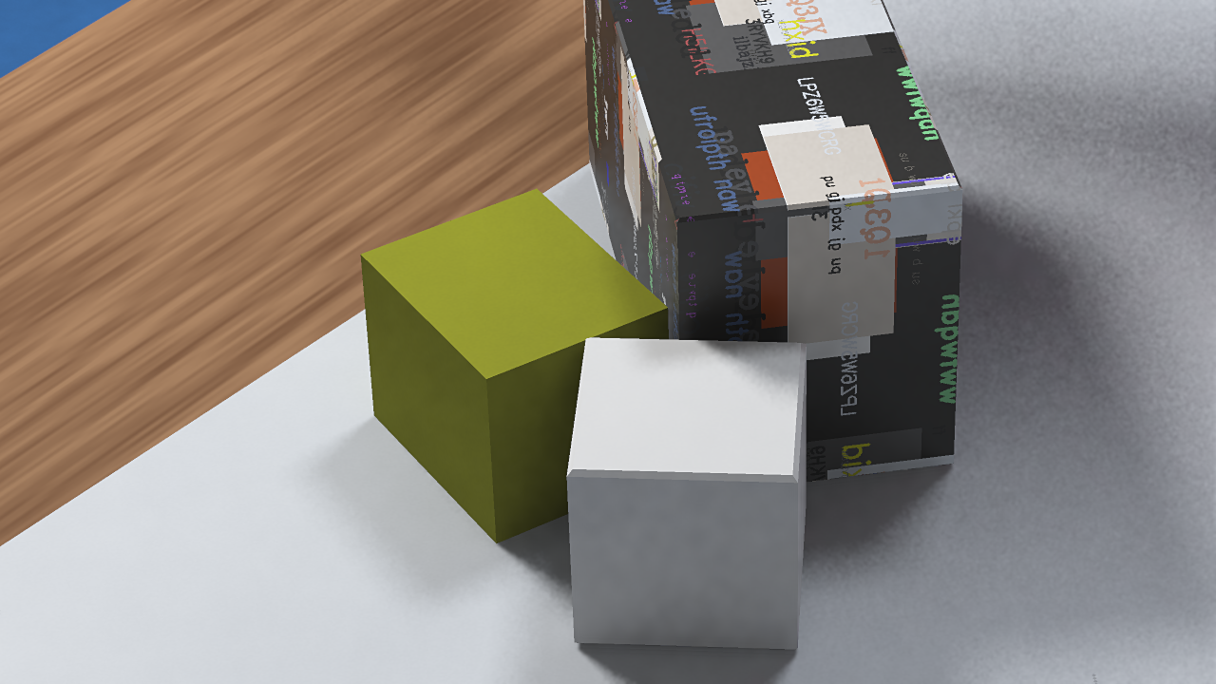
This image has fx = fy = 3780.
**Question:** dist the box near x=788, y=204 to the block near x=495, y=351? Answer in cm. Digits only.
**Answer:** 7.2

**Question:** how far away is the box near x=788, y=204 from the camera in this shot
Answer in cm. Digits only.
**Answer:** 81.1

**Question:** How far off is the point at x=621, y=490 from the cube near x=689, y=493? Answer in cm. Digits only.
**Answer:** 1.4

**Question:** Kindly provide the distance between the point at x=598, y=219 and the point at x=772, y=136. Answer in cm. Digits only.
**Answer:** 11.8

